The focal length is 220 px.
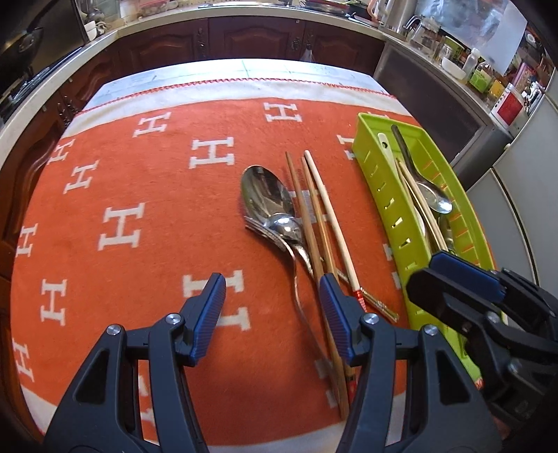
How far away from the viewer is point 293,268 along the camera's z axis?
161mm

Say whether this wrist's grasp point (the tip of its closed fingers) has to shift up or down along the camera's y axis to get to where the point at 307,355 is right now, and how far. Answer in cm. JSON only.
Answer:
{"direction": "down", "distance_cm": 6.3}

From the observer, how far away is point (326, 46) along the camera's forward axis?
653mm

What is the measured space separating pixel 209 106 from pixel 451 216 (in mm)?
341

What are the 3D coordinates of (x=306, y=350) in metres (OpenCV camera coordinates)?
(0.024, 0.094, 0.132)

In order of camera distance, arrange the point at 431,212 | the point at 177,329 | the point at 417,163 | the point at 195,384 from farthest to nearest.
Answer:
the point at 417,163 > the point at 431,212 > the point at 195,384 > the point at 177,329

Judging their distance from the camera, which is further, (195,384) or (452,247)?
(452,247)

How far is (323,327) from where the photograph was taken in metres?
0.141

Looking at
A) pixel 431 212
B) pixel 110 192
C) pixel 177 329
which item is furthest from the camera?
pixel 431 212

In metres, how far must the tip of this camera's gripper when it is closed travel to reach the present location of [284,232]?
0.044

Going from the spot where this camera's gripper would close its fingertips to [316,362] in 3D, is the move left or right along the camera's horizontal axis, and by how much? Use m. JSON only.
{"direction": "right", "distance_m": 0.031}

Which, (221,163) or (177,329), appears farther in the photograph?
(221,163)

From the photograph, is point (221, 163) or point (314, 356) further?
point (221, 163)

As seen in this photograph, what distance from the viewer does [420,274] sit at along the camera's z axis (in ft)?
0.267

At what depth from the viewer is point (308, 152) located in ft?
0.716

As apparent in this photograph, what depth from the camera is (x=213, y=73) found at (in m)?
0.316

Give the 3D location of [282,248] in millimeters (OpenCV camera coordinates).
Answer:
(7, 22, 163)

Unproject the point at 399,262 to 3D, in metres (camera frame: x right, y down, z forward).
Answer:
(0.113, 0.039, 0.166)

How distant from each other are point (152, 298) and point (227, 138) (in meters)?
0.178

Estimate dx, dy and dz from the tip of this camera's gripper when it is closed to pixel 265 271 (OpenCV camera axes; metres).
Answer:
(-0.005, 0.004, 0.028)

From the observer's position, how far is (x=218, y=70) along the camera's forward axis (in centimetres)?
32.5

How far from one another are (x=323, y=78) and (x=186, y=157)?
0.321m

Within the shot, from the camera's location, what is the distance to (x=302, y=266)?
0.163m

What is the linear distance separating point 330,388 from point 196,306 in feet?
0.389

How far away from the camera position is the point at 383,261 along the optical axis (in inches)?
6.79

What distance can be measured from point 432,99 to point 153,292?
88.4cm

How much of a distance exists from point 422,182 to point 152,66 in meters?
0.910
